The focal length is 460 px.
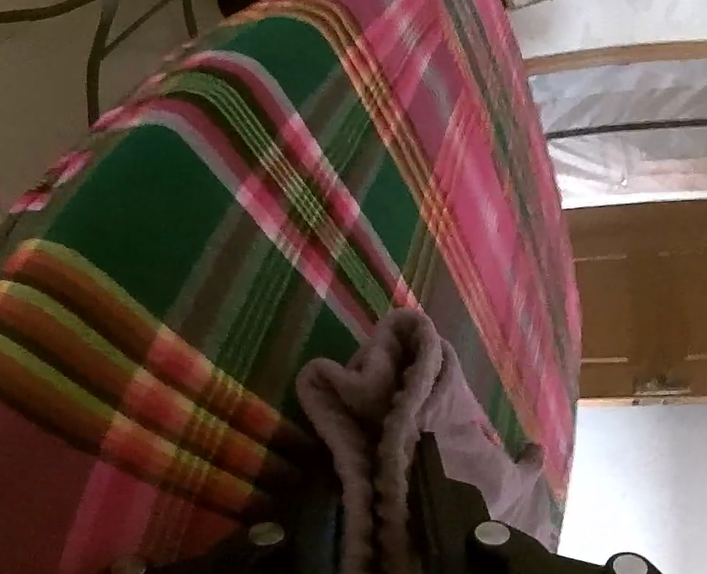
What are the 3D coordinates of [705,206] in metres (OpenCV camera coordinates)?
(1.567, -0.404, 1.570)

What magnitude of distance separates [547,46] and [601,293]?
0.904 meters

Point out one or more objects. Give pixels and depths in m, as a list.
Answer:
- bunched waistband (383,472): 0.102 m
- plaid cover (206,249): 0.103 m

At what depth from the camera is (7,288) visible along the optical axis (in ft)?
0.226

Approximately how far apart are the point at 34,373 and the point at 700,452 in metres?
1.708

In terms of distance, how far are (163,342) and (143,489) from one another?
32 mm

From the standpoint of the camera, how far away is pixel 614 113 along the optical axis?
1.539m

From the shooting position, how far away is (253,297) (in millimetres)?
115

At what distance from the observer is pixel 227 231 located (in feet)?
0.359

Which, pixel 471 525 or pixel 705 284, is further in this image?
pixel 705 284

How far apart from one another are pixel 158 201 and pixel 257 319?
0.040 meters

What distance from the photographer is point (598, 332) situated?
4.537ft

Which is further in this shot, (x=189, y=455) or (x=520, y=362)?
(x=520, y=362)

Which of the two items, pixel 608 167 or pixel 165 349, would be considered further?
pixel 608 167

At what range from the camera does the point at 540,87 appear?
62.80 inches

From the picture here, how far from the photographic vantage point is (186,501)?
9.0 centimetres

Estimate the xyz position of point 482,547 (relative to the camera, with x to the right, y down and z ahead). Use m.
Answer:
(0.023, 0.047, 0.070)

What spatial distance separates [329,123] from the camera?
148 millimetres
